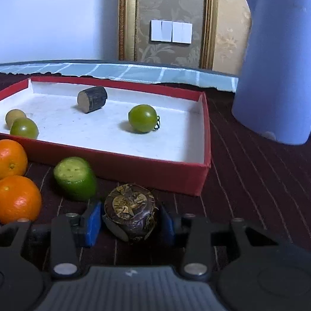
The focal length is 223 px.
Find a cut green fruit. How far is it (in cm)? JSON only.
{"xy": [75, 177], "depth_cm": 16.9}
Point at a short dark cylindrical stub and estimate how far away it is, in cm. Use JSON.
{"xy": [92, 99], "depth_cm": 30.1}
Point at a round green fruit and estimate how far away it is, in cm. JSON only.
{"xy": [142, 117], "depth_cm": 25.3}
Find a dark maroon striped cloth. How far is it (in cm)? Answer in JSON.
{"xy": [271, 177], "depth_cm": 20.4}
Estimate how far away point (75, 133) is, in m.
0.27
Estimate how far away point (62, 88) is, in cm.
37.1
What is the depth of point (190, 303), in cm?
4.3
